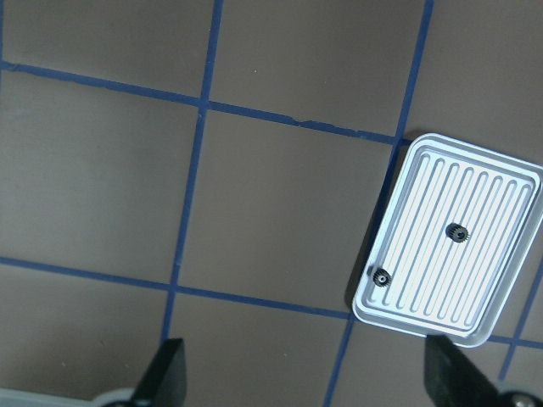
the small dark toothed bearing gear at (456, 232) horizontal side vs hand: Right.
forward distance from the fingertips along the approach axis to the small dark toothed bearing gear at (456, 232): 34.2 centimeters.
